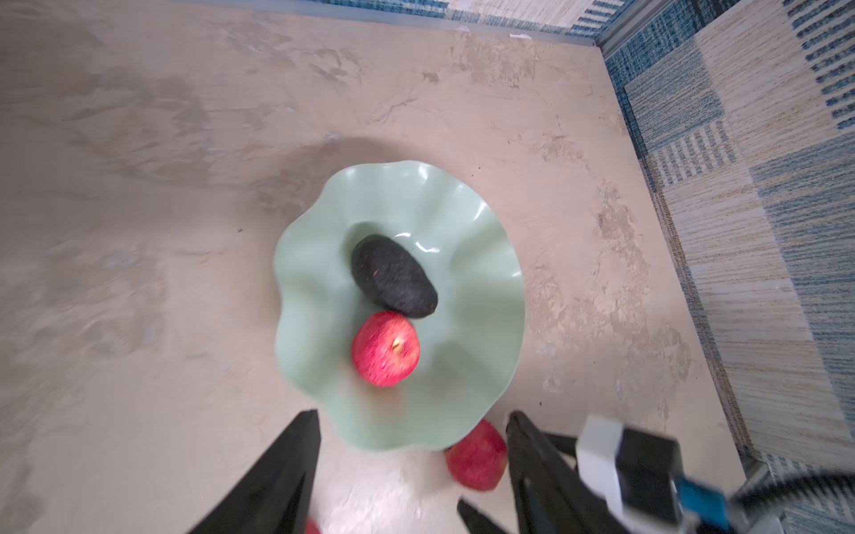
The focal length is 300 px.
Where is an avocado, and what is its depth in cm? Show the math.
Position in the image: (390, 277)
Opposite edges: (357, 244), (428, 314)
Apparent size = √((428 - 357)² + (314 - 244)²) = 100 px
Physical size ≈ 8.7 cm
Distance = focal length × physical size / apparent size = 300 × 8.7 / 100 = 26.1 cm
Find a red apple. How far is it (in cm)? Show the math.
Position in the image: (384, 349)
Opposite edges: (362, 325), (409, 373)
Apparent size = √((409 - 362)² + (373 - 325)²) = 67 px
Physical size ≈ 5.4 cm
Distance = focal length × physical size / apparent size = 300 × 5.4 / 67 = 24.2 cm
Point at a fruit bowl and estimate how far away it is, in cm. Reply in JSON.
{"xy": [405, 201], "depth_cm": 29.3}
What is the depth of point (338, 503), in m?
0.257
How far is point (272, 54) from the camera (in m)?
0.313
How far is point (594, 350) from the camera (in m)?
0.394
